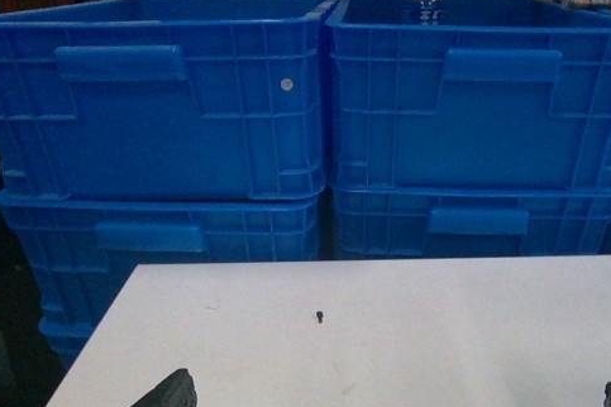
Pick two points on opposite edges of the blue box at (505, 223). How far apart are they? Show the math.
Physical size: about 29.1 cm
Edges: (335, 223), (607, 223)
Size in the image = 607 - 335 = 272 px
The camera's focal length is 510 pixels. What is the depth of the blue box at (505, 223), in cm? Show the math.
Distance from the camera = focal length * physical size / size in the image = 510 * 29.1 / 272 = 54.6 cm
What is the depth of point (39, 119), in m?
0.445
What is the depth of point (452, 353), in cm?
39.6
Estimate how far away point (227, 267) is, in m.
0.495
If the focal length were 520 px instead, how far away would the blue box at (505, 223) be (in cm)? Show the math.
Distance from the camera = focal length * physical size / size in the image = 520 * 29.1 / 272 = 55.6 cm
